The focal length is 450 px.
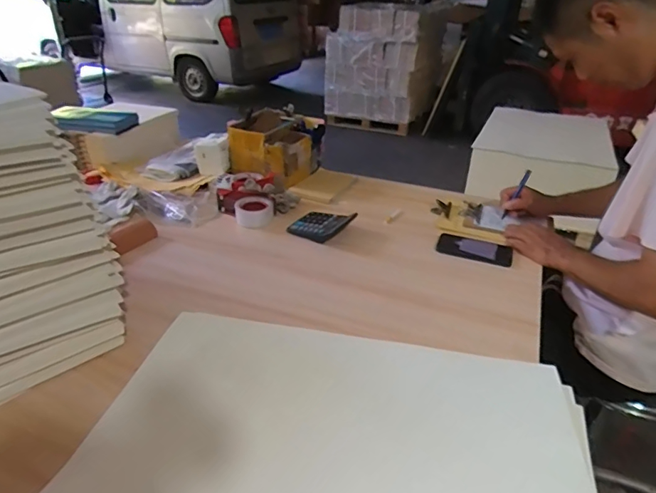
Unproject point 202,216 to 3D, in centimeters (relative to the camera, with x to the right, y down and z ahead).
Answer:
(-32.6, -7.7, 117.4)

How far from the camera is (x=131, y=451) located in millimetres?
480

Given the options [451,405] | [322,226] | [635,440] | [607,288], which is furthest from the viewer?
[635,440]

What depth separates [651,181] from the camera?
2.366 ft

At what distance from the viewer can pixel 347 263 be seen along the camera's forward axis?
0.969 m

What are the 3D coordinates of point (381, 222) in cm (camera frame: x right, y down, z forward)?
(13.2, -5.9, 112.7)

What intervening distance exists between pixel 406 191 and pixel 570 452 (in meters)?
0.886

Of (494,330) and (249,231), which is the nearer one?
(494,330)

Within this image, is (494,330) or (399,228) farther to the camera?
(399,228)

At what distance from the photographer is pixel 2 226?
2.006 ft

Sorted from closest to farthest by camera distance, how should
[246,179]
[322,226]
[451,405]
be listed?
[451,405] → [322,226] → [246,179]

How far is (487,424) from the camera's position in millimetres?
552

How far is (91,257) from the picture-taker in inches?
27.99

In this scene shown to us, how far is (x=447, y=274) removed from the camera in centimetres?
95.9

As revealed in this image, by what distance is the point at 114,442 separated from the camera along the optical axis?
1.581 feet

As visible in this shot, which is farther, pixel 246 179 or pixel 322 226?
pixel 246 179

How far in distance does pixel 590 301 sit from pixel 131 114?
4.715ft

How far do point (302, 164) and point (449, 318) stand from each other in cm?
70.7

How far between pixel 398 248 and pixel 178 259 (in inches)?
19.07

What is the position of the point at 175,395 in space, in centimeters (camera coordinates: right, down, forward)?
(-18.0, 17.5, 53.5)

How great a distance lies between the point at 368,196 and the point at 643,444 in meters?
1.269

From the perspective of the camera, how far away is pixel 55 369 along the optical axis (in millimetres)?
692

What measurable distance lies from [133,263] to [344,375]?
0.600 metres
